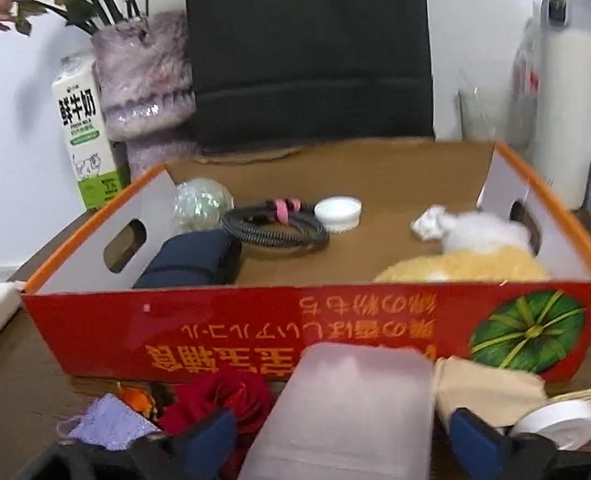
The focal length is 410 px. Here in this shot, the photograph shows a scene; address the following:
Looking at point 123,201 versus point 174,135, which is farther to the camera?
point 174,135

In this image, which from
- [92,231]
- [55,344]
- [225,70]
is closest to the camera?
[55,344]

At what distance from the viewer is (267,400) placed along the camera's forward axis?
0.582 feet

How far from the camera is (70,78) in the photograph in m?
0.48

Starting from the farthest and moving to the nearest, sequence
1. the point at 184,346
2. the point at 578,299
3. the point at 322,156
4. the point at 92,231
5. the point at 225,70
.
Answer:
1. the point at 225,70
2. the point at 322,156
3. the point at 92,231
4. the point at 184,346
5. the point at 578,299

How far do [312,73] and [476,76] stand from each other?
0.21 metres

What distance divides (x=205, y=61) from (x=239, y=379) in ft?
1.19

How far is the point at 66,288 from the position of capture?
9.84 inches

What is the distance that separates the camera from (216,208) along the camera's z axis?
363 millimetres

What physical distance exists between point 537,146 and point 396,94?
0.16m

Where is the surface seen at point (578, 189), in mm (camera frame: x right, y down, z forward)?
(289, -66, 355)

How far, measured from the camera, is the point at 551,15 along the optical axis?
0.29m

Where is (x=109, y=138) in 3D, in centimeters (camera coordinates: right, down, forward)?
(-24.2, -13.9, 49.0)

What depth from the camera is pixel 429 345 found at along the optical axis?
18.1cm

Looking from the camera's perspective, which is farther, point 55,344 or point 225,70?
point 225,70

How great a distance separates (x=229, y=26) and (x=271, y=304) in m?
0.34

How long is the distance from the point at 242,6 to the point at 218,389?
0.38 meters

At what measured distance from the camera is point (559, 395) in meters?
0.17

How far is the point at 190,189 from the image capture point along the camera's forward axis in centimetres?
37.7

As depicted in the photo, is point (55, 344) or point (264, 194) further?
point (264, 194)

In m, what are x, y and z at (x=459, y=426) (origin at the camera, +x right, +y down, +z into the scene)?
(0.051, 0.058, 0.112)

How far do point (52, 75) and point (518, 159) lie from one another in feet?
2.35

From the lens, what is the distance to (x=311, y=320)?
0.602 feet
